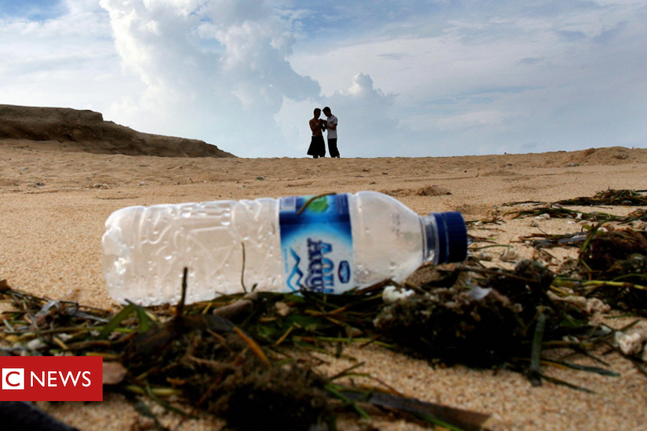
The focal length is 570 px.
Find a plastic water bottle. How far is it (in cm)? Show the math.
Location: (272, 247)
Endpoints: (103, 256), (465, 235)
Size in the image = sqrt((465 - 103)^2 + (256 - 235)^2) = 363 px
True size: about 24.3 cm
Depth = focal length * true size / size in the image = 570 * 24.3 / 363 = 38.2 cm
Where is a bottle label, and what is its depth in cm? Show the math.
Location: (317, 243)
Endpoints: (310, 196), (323, 292)
Size in the image = sqrt((323 - 310)^2 + (292 - 196)^2) = 97 px
True size: about 5.9 cm
Depth = focal length * true size / size in the image = 570 * 5.9 / 97 = 34.7 cm
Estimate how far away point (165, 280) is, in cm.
38.5
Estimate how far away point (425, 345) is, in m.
0.290
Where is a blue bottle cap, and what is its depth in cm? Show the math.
Location: (450, 238)
Endpoints: (448, 212), (451, 262)
Size in the image = sqrt((451 - 448)^2 + (262 - 212)^2) = 50 px
True size: about 2.9 cm
Depth = focal length * true size / size in the image = 570 * 2.9 / 50 = 33.1 cm
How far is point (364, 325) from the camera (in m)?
0.317
